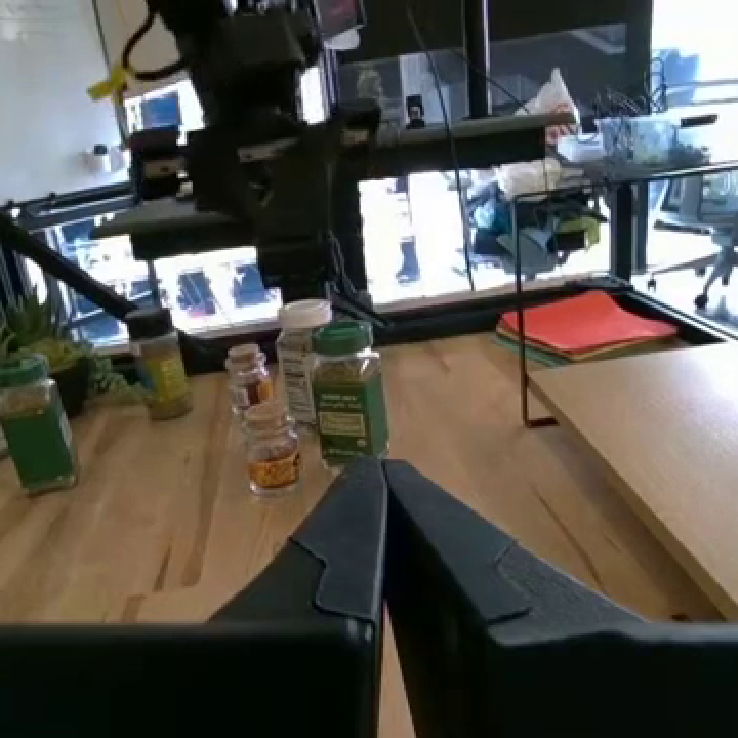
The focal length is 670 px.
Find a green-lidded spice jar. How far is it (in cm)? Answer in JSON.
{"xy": [351, 419], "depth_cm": 49.6}
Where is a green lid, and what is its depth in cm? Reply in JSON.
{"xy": [341, 339], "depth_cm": 49.1}
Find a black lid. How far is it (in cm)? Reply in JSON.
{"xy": [150, 318], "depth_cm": 65.4}
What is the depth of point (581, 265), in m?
0.83
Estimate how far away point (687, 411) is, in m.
0.42
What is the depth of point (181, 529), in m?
0.46
